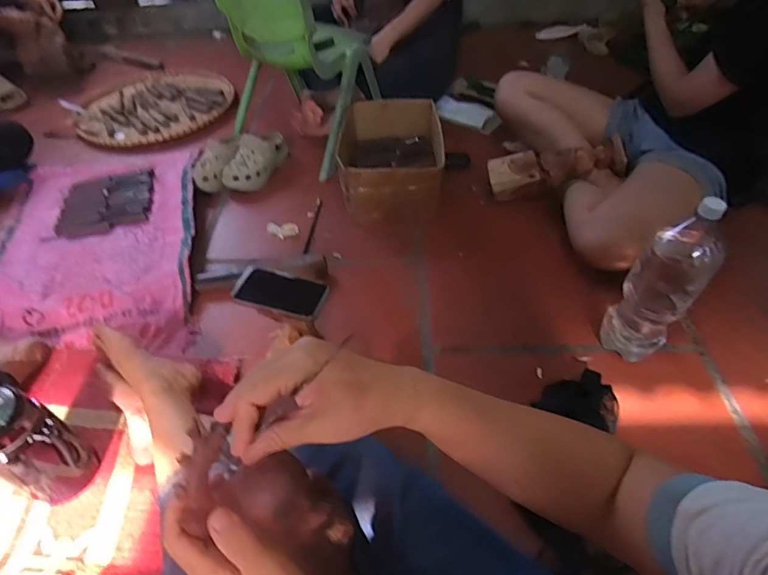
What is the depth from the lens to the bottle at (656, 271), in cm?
77.3
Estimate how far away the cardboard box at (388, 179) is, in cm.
116.5
